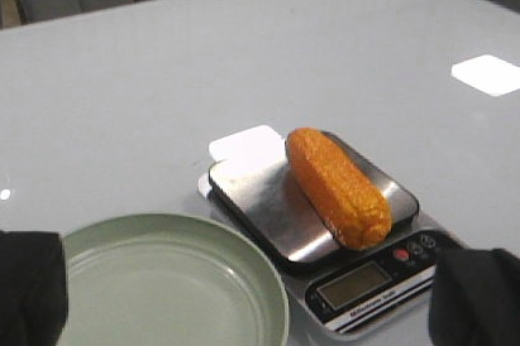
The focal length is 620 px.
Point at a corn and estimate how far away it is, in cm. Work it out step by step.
Position in the image: (351, 206)
Edge pixels: (312, 204), (359, 169)
Apparent span = √((359 − 312)² + (204 − 169)²) = 59 px
Real span ≈ 4.4 cm
Depth = focal length × real span / apparent span = 620 × 4.4 / 59 = 46.2 cm
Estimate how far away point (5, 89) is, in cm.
70.9
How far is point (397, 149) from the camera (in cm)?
63.4
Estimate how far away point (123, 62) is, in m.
0.774
